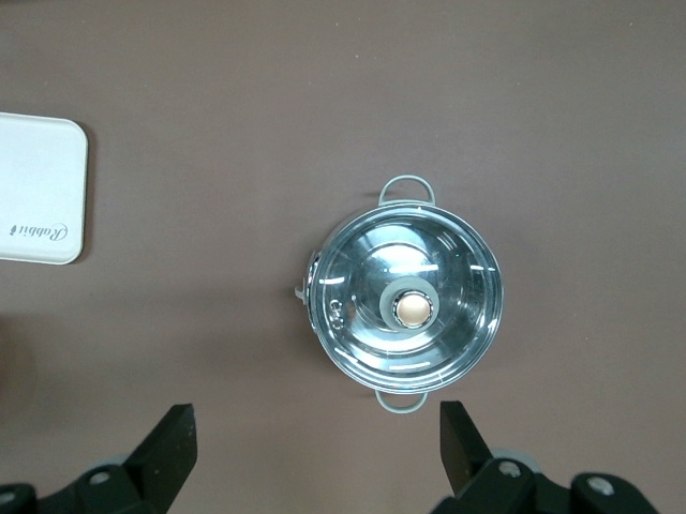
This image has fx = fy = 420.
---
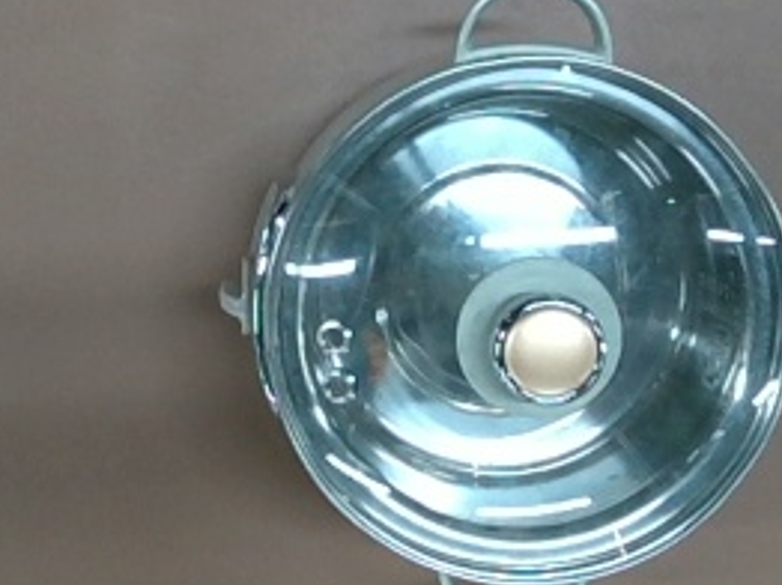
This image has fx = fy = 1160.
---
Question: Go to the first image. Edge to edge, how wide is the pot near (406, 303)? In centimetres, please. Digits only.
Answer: 24.1

